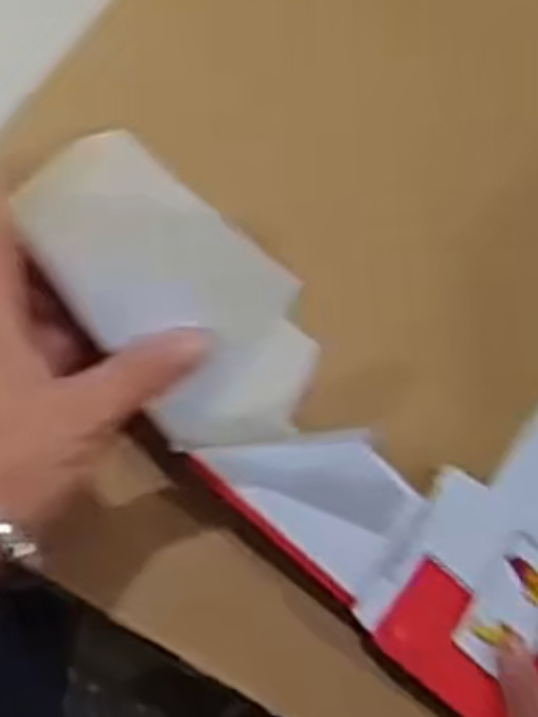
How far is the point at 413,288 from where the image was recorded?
1.944 feet

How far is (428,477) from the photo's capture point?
54.4 cm

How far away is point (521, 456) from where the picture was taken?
1.802 ft

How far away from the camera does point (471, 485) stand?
53.7cm

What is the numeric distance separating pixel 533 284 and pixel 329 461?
5.15 inches

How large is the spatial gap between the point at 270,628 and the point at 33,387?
0.454 feet

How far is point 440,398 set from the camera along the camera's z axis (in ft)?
1.845

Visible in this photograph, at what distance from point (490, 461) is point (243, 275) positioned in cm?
13.2

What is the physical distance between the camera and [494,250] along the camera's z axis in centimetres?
59.1

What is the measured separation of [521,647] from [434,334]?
0.143 metres

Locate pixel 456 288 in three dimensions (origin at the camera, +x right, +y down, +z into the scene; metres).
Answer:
(0.082, -0.030, 0.585)

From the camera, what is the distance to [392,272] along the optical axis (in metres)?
0.602

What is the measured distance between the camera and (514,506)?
1.775 feet

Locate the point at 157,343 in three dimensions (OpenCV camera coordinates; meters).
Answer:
(-0.040, -0.005, 0.452)

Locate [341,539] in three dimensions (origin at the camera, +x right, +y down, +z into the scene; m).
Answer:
(0.029, 0.073, 0.509)

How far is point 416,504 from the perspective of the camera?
52.1 cm
